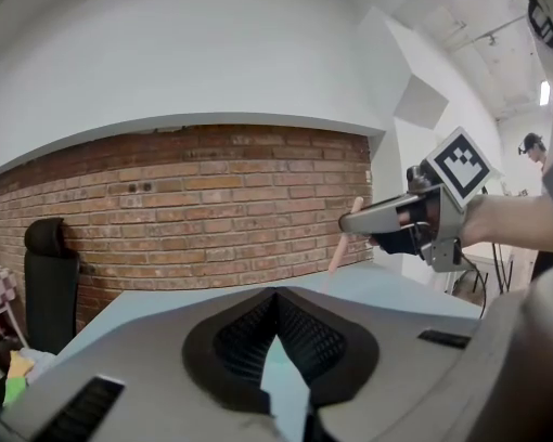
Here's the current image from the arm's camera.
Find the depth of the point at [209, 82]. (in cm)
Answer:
Approximately 42.1 centimeters.
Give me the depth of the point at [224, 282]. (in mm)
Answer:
About 648 millimeters from the camera.
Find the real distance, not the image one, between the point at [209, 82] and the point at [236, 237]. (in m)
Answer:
That's roughly 0.589 meters.
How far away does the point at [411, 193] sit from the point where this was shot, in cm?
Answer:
The depth is 17.2 centimeters.
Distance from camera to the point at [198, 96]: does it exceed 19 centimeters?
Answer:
Yes
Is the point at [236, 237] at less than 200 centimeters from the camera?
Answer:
Yes
